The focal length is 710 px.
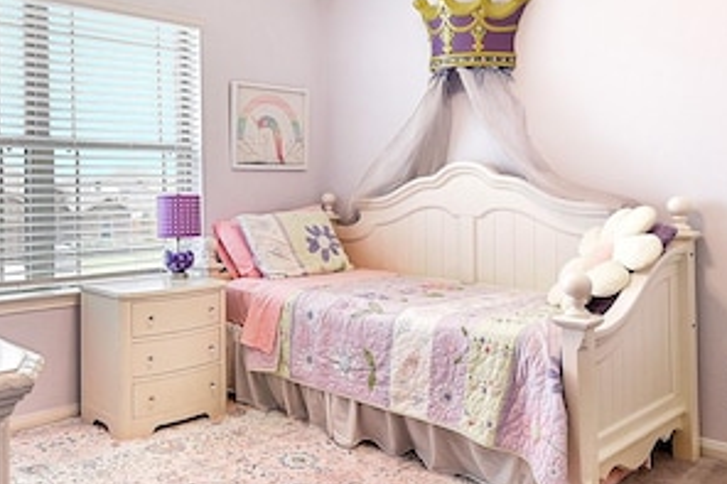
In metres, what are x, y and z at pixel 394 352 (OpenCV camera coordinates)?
(0.10, 0.41, 2.90)

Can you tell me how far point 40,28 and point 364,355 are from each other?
6.69ft

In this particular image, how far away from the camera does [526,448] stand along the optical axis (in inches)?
100

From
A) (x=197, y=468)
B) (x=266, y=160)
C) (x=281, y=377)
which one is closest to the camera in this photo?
(x=197, y=468)

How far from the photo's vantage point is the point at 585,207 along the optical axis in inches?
131

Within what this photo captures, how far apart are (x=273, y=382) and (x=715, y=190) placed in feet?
6.81

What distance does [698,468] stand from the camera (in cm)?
312

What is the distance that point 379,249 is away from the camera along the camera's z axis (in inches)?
161

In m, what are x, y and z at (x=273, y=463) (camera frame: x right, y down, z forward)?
(-0.37, 0.84, 2.87)

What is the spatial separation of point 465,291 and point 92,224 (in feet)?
5.92

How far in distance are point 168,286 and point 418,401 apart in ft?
3.99

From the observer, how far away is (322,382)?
314 centimetres

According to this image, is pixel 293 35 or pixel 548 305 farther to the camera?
pixel 293 35

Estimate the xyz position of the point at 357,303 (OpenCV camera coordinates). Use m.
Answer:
(-0.05, 0.25, 3.12)

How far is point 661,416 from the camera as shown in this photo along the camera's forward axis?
9.98ft

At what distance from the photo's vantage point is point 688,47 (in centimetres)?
315

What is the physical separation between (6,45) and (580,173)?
269 cm

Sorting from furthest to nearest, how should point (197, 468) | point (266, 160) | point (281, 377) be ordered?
point (266, 160) → point (281, 377) → point (197, 468)

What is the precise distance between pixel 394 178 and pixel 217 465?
73.3 inches

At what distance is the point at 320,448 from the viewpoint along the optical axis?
3054mm

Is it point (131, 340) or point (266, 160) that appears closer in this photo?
point (131, 340)

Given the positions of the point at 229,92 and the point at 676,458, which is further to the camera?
the point at 229,92

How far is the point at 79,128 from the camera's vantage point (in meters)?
3.21
